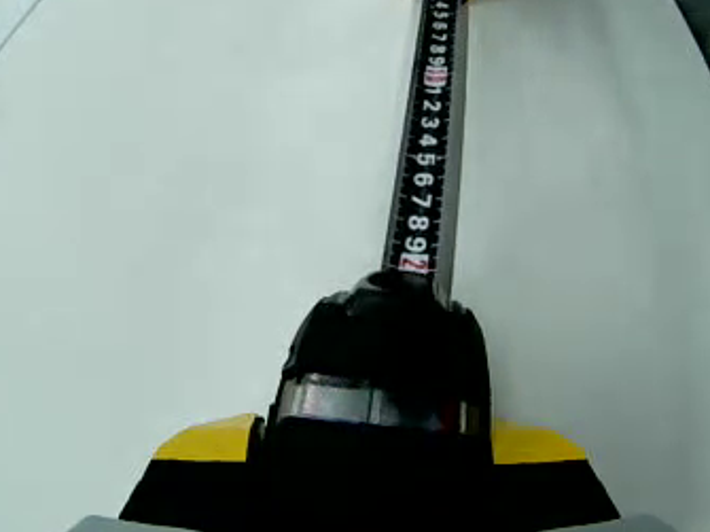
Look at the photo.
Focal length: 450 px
From the camera's point of view, is point (448, 238) more than 90 mm away? True or false?
Answer:
true
From the camera's point of view, is point (499, 41) more than 100 mm away? True or false?
Answer:
true
What's the distance to point (100, 18) from the camera position? Measure in mm.
Answer:
From the look of it, point (100, 18) is 276 mm from the camera.
What is the distance between point (109, 333) and point (100, 18), measured point to point? Measure in mm.
Answer:
Point (109, 333) and point (100, 18) sit about 258 mm from each other.
How much distance separates the camera from point (109, 333)? Measure in mm.
Answer:
Measured from the camera, point (109, 333) is 178 mm away.
What's the z-distance of point (348, 174) from the camera? Measure in mm.
Answer:
In camera coordinates, point (348, 174) has a depth of 196 mm.
